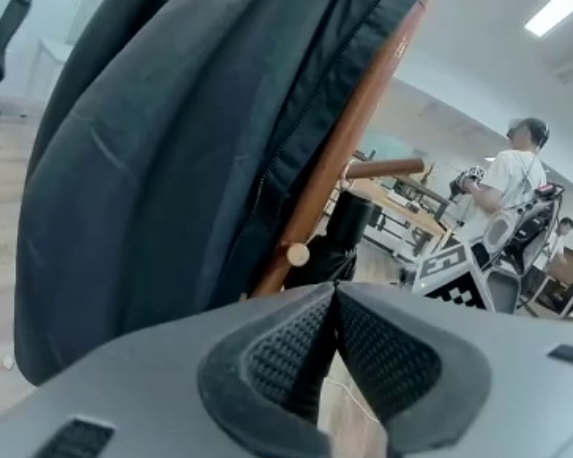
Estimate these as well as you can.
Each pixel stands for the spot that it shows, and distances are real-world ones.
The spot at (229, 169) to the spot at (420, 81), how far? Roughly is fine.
340 centimeters.
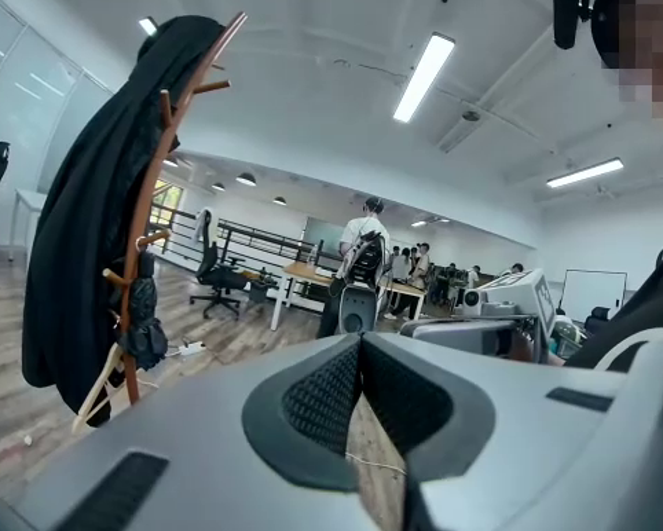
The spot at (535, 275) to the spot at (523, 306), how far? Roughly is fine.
4 centimeters.
